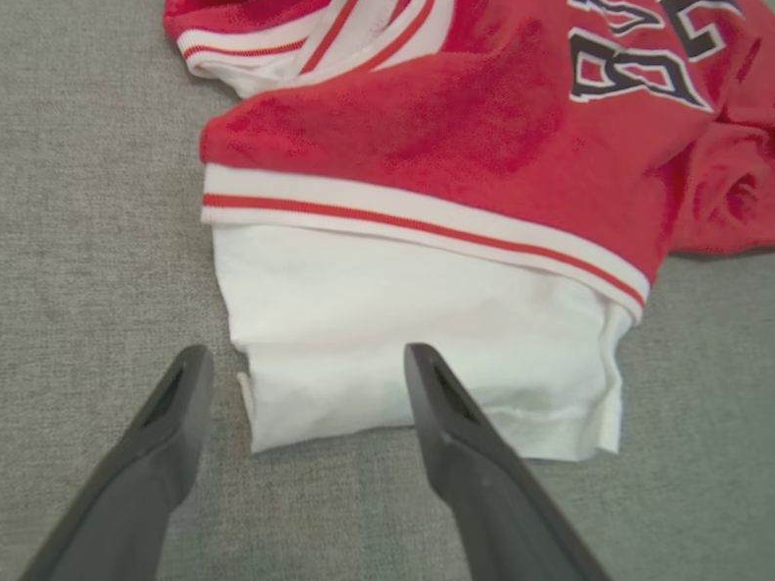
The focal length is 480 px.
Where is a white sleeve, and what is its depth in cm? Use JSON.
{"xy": [419, 321], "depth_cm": 15.0}
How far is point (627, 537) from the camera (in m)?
0.15
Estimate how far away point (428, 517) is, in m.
0.14
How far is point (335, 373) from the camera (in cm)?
13.7
